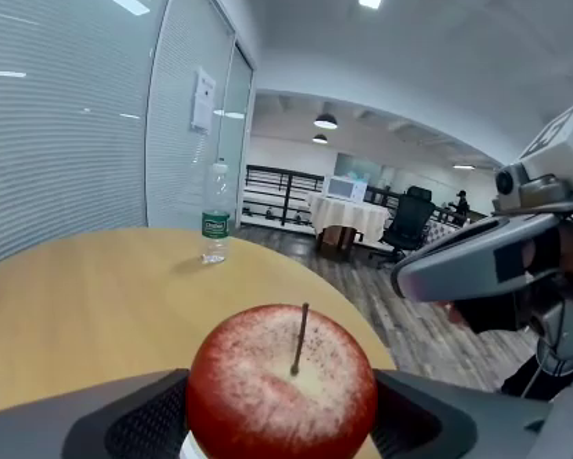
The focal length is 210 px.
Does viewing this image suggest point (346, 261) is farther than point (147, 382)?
Yes

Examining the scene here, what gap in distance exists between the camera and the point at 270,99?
418.7cm

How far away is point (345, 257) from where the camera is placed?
2740 mm

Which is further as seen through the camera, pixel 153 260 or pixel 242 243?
pixel 242 243

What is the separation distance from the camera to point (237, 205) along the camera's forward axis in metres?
3.087

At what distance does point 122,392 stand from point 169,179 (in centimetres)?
157.0

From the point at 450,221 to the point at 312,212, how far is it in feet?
9.060

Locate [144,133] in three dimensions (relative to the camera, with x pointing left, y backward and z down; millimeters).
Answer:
(777, -1021, -573)

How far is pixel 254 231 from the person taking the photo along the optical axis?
3.167m

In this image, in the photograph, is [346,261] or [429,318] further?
[346,261]

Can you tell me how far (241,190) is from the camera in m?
3.128

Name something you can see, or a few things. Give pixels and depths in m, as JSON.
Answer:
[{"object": "apple", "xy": [279, 397], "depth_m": 0.045}]

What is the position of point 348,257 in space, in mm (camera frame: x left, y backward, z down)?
(-846, -2758, 367)

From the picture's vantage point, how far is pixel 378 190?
3.114 metres

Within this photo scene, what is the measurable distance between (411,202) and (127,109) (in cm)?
296.0

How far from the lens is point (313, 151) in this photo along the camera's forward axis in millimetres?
4429

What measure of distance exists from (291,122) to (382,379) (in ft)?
15.936

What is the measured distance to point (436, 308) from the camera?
1846mm
